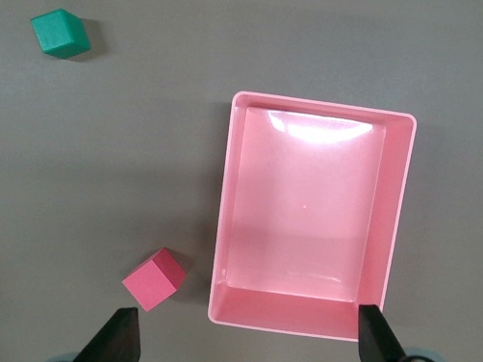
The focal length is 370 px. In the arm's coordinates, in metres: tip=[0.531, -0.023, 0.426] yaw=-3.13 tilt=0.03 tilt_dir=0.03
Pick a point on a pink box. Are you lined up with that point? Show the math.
Pink box: at (157, 278)
Where the gripper would land: (273, 182)
Gap right in the picture ≈ -0.173 m
Gap up in the picture ≈ -0.135 m
Picture right, in the arm's axes = (cos(yaw), sin(yaw)) = (cos(-3.13), sin(-3.13)) = (-1.000, -0.012)
Picture up, in the arm's axes = (-sin(yaw), cos(yaw)) = (0.012, -1.000)
Move = gap right × picture right + gap up × picture up = -0.173 × (-1.000, -0.012) + (-0.135) × (0.012, -1.000) = (0.171, 0.137) m
New position = tip + move = (0.531, -0.023) + (0.171, 0.137) = (0.702, 0.114) m
Distance to move = √(0.171² + 0.137²) = 0.219 m
Lined up (within 0.02 m)? 0.219 ≥ 0.02, so no
